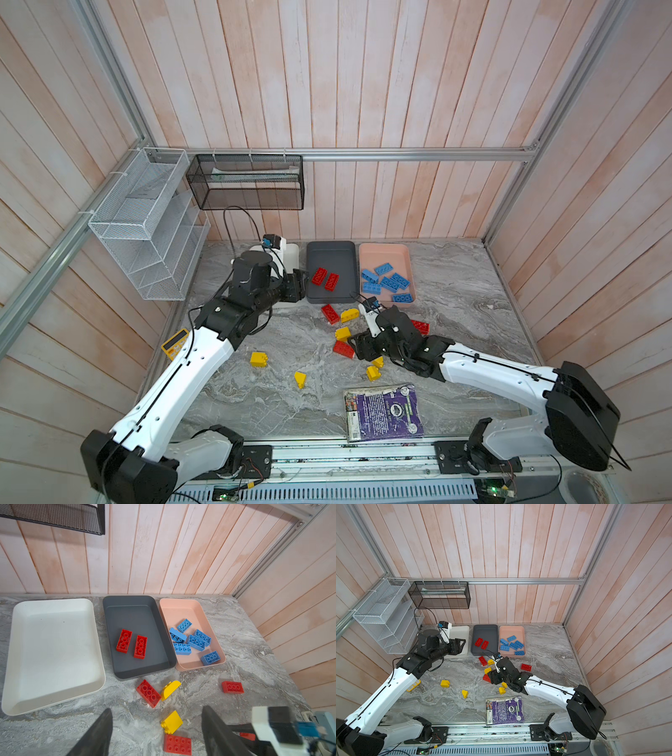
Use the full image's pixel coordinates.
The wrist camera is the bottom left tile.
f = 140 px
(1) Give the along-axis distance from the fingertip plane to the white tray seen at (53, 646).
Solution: 268 millimeters
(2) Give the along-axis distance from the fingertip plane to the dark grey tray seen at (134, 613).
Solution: 434 millimeters
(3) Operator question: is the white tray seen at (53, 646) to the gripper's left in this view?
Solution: yes
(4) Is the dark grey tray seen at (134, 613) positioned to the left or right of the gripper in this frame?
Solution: left
